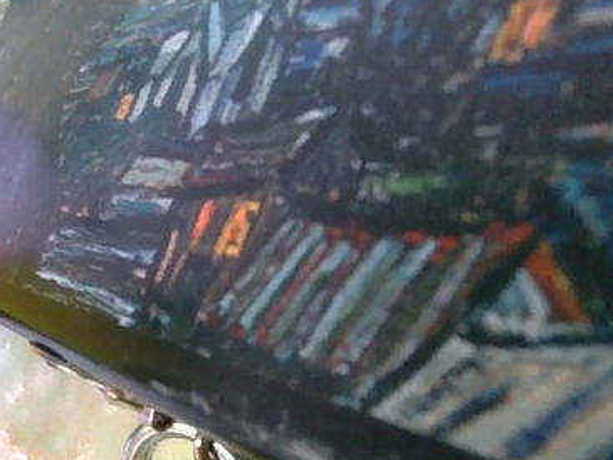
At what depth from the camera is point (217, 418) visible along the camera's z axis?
0.06 meters

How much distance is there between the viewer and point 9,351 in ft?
0.90

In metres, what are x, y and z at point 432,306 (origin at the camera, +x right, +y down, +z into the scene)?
(0.009, 0.006, 0.049)

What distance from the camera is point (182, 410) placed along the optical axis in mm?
61

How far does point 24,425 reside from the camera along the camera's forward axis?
0.783 ft

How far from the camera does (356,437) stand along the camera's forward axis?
4.8cm

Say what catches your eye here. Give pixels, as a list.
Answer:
- painted tin box (375, 108)

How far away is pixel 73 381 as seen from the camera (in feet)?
0.74

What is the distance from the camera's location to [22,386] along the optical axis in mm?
251

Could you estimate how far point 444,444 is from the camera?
0.04m
